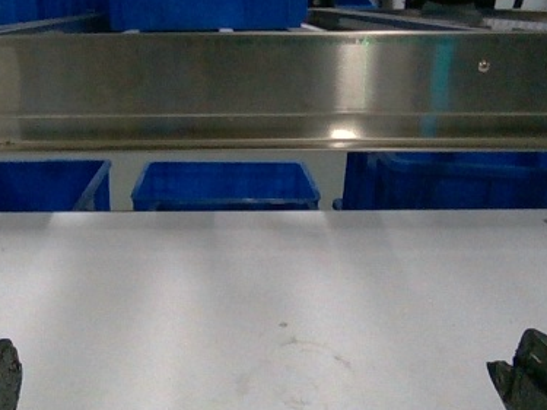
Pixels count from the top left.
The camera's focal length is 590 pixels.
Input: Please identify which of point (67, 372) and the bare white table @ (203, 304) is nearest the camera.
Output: point (67, 372)
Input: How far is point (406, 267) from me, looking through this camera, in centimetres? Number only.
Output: 51.5
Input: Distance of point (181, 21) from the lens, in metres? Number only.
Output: 0.950
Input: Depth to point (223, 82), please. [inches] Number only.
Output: 19.2
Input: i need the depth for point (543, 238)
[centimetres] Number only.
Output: 56.8
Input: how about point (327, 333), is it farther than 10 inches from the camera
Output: Yes
